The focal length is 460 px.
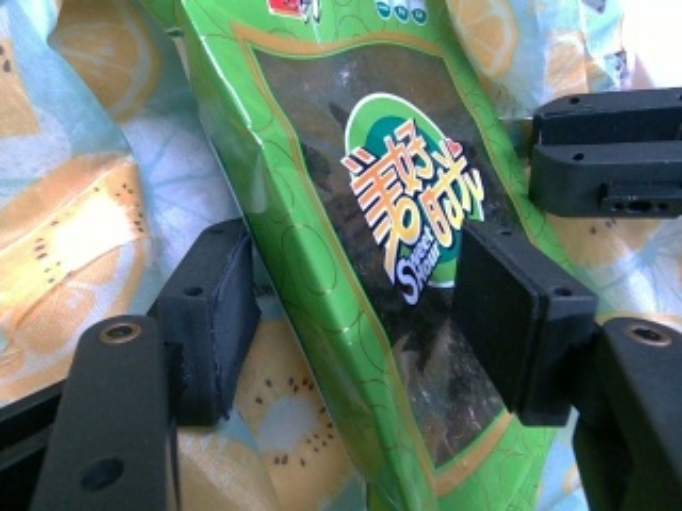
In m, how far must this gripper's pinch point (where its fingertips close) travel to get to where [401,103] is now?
0.04

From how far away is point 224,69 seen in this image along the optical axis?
0.08 m

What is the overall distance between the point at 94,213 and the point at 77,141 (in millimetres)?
14

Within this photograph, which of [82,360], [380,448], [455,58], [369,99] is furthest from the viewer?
[455,58]

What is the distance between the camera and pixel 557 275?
0.08m

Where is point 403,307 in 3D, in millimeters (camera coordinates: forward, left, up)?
(99, -13, -11)

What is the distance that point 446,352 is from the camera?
9.7 centimetres

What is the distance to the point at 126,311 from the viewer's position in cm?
8.3

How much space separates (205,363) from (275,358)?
0.136 ft

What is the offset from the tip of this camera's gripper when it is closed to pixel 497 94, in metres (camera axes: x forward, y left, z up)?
(0.032, -0.042, 0.051)

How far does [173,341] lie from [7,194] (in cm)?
4.0

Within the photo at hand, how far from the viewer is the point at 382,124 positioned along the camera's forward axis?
11.0cm

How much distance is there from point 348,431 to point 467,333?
31mm

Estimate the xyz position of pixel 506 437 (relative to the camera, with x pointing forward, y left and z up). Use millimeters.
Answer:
(102, -36, -40)

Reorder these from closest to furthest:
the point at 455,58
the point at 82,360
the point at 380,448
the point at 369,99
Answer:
the point at 82,360 < the point at 380,448 < the point at 369,99 < the point at 455,58

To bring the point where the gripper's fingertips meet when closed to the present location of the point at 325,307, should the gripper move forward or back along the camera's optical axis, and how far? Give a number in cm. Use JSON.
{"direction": "back", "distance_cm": 3.2}

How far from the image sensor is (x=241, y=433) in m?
0.10

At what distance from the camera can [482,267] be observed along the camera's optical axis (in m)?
0.09

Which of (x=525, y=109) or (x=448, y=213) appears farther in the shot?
(x=525, y=109)

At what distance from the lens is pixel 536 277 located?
0.08 metres

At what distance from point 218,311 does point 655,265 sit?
0.477 feet

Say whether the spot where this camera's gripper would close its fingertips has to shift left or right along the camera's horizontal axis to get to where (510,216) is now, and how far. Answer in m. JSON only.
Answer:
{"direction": "right", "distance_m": 0.043}

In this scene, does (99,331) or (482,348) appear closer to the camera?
(99,331)

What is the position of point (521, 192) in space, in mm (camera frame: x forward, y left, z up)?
(140, -54, 19)

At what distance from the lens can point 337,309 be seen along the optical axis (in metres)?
0.08

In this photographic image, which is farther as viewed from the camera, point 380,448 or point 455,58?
point 455,58

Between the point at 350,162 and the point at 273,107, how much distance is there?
0.93 inches
